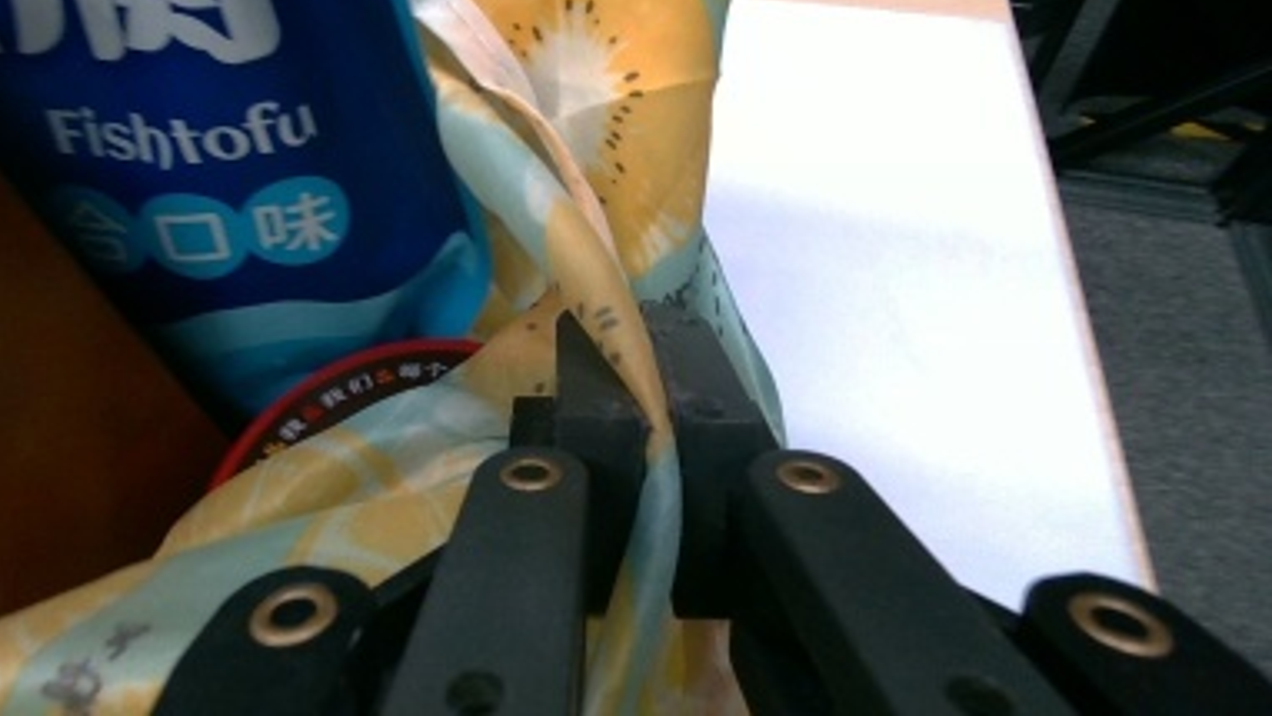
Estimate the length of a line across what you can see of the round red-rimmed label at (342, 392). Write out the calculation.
Real span ≈ 3.6 cm
Edge pixels: (229, 447), (448, 341)
Apparent span = √((448 − 229)² + (447 − 341)²) = 243 px
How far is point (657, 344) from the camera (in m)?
0.09
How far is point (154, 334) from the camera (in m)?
0.12
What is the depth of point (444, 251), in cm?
12.7
